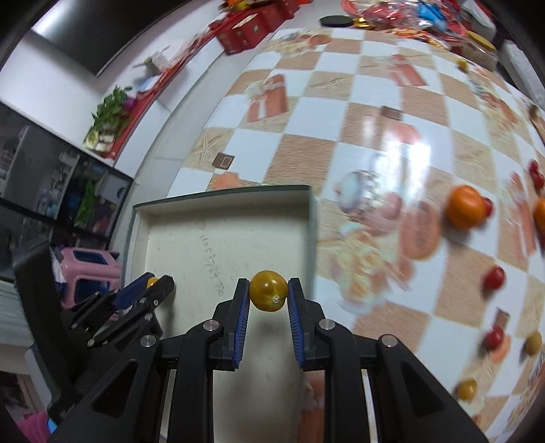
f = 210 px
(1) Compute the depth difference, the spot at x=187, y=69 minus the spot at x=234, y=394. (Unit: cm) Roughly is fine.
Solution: Around 100 cm deeper.
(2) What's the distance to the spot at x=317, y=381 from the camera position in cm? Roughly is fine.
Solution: Around 14 cm.
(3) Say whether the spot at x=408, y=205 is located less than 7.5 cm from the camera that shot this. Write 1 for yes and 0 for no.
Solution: 0
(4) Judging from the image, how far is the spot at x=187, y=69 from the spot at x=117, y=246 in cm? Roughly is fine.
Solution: 141 cm
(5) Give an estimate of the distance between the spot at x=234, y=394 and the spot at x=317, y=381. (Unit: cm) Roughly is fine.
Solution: They're about 8 cm apart.
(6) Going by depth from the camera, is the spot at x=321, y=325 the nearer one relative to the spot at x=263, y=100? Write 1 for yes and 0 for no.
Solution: 1
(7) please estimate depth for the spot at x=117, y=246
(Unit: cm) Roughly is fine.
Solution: It's roughly 116 cm from the lens.
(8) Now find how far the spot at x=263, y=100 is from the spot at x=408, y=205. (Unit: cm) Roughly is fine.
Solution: Somewhere around 22 cm.
